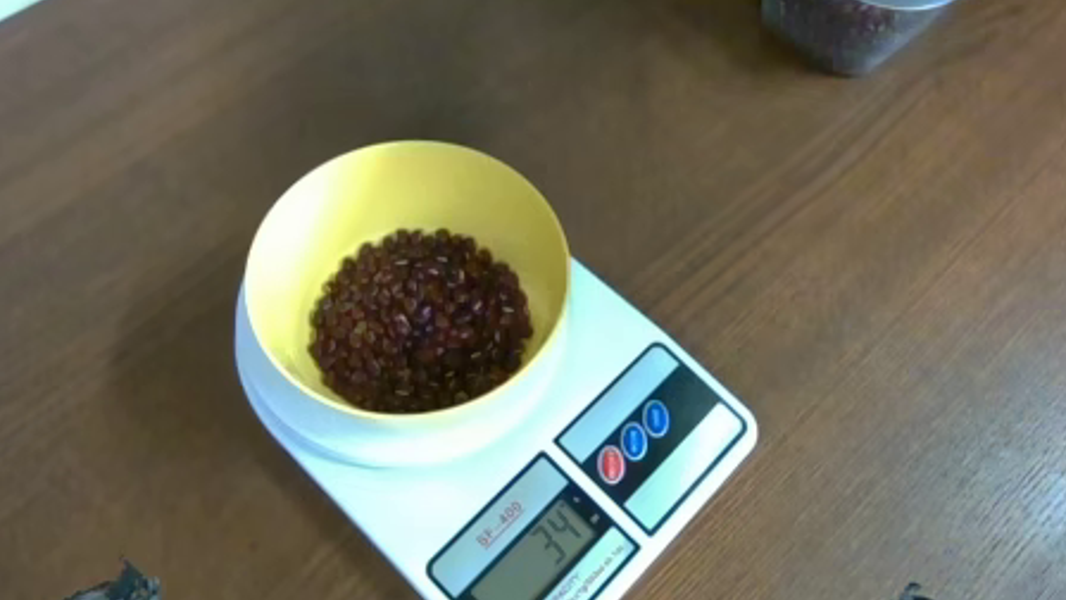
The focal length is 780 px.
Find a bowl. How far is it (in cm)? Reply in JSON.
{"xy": [424, 186], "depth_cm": 32.3}
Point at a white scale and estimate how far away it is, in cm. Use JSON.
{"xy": [524, 527], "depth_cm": 30.9}
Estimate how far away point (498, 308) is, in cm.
32.2
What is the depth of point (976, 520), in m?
0.336
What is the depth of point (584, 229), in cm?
39.8
